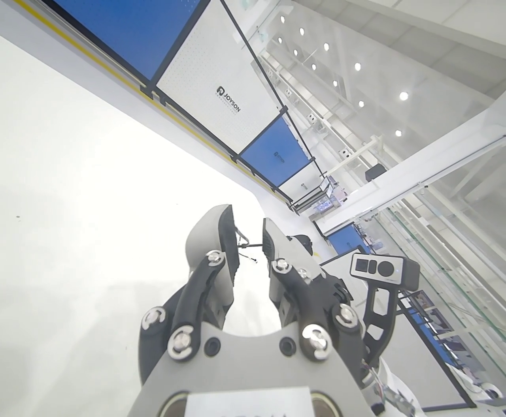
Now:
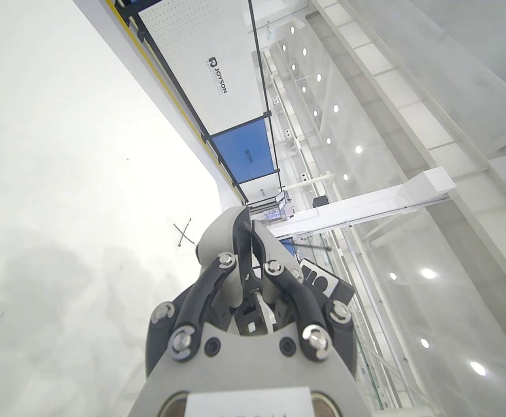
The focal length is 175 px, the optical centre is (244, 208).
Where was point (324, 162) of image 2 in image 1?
[364, 129]
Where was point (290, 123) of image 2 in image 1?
[310, 106]
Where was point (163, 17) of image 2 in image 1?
[173, 77]
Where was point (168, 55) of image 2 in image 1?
[184, 103]
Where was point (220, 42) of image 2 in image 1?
[220, 70]
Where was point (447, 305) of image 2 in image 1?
out of view
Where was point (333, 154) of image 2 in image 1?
[372, 115]
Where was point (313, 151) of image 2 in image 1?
[347, 122]
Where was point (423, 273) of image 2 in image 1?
out of view
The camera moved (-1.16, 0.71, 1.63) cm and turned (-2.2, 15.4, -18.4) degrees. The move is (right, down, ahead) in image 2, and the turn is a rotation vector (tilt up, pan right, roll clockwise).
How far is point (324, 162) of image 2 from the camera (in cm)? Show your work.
Same point in image 1: (364, 129)
Lens distortion: small
With the camera's turn undone = (364, 129) rotated by (2.2, -15.4, 18.4) degrees = (322, 163)
Shift in x = 322 − 324 = -2 px, too small to triangulate
Depth by eye ≈ 428.1 cm
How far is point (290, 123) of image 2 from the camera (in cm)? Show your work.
Same point in image 1: (310, 106)
Lens distortion: small
With the camera's turn undone = (310, 106) rotated by (2.2, -15.4, 18.4) degrees = (289, 123)
Shift in x = 289 − 290 = -1 px, too small to triangulate
Depth by eye ≈ 452.2 cm
